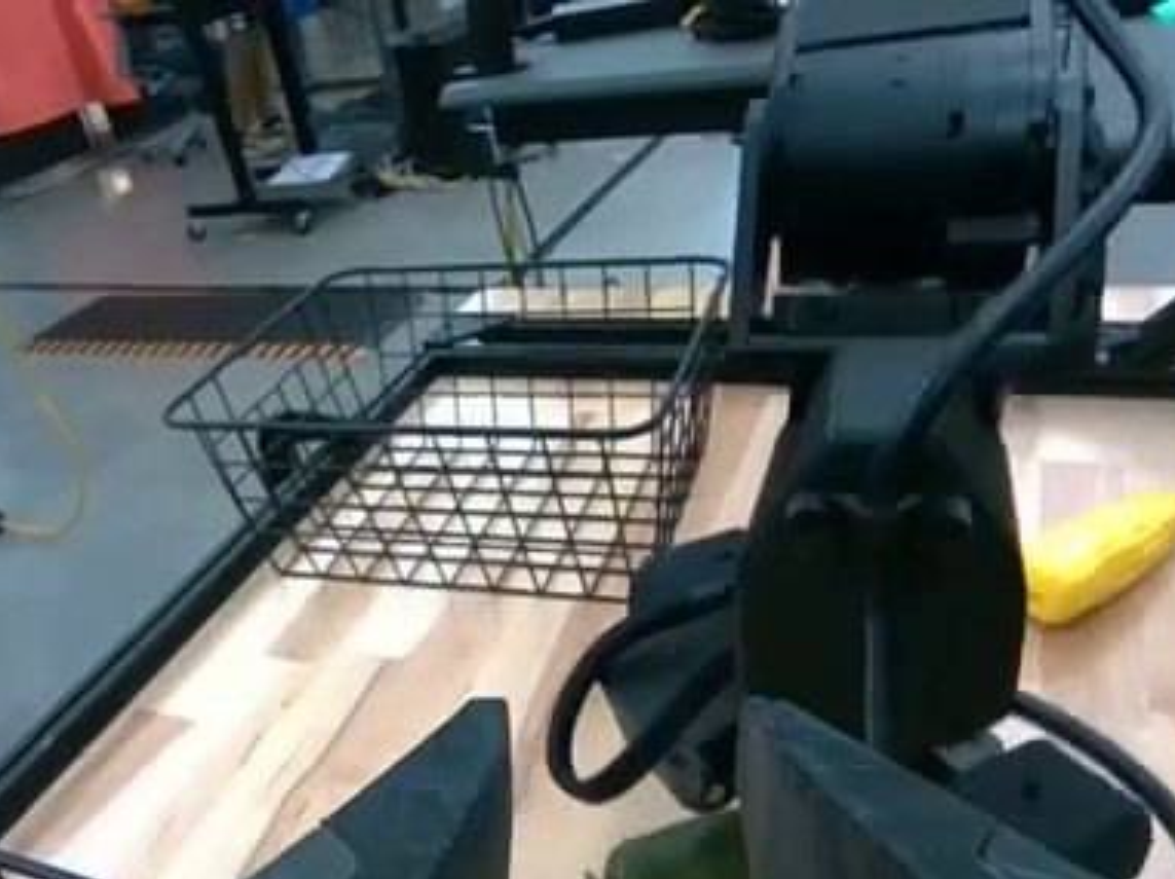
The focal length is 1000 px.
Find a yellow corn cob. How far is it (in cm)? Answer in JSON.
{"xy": [1099, 550], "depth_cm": 46.8}
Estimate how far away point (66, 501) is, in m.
2.590
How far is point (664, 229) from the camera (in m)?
3.209
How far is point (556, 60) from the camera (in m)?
1.088
